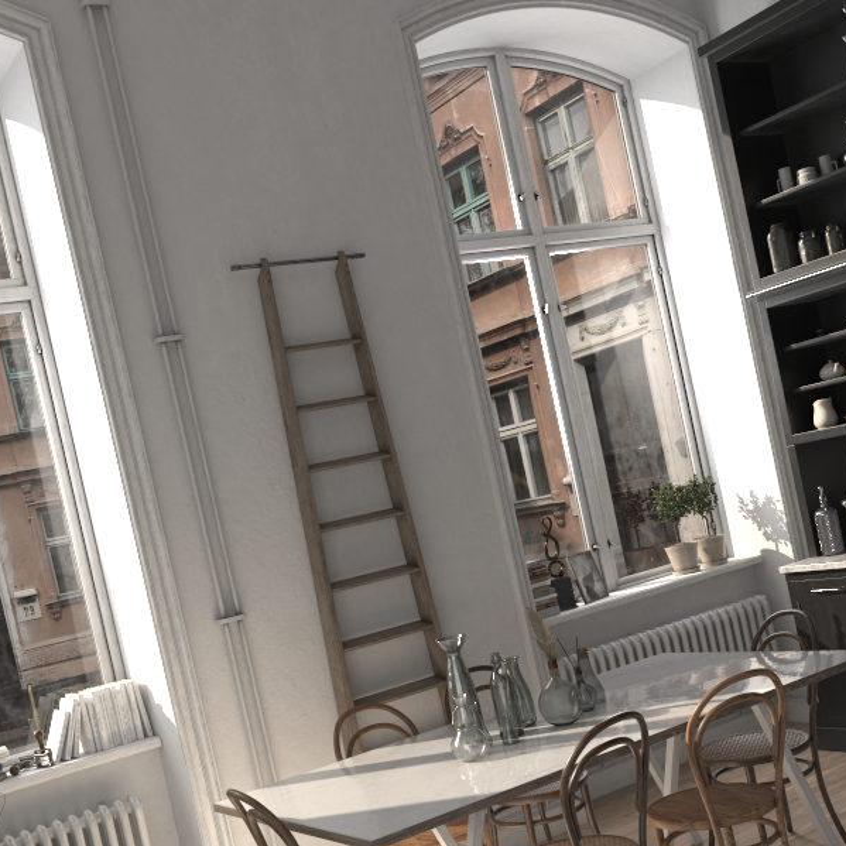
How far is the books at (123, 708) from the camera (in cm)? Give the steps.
Edge pixels: (116, 682), (132, 741)
Physical size ≈ 25.9 cm
Apparent size = √((132 - 116)² + (741 - 682)²) = 61 px
Focal length ≈ 1250 px
Depth = focal length · physical size / apparent size = 1250 · 25.9 / 61 = 530.7 cm
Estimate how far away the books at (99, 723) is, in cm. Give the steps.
Edge pixels: (93, 688), (108, 749)
Physical size ≈ 26.0 cm
Apparent size = √((108 - 93)² + (749 - 688)²) = 63 px
Depth = focal length · physical size / apparent size = 1250 · 26.0 / 63 = 515.9 cm
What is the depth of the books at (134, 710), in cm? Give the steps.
Edge pixels: (123, 679), (138, 740)
Physical size ≈ 26.1 cm
Apparent size = √((138 - 123)² + (740 - 679)²) = 63 px
Depth = focal length · physical size / apparent size = 1250 · 26.1 / 63 = 517.9 cm
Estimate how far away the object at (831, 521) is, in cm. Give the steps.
Edge pixels: (820, 487), (834, 554)
Physical size ≈ 34.7 cm
Apparent size = √((834 - 820)² + (554 - 487)²) = 68 px
Depth = focal length · physical size / apparent size = 1250 · 34.7 / 68 = 637.9 cm
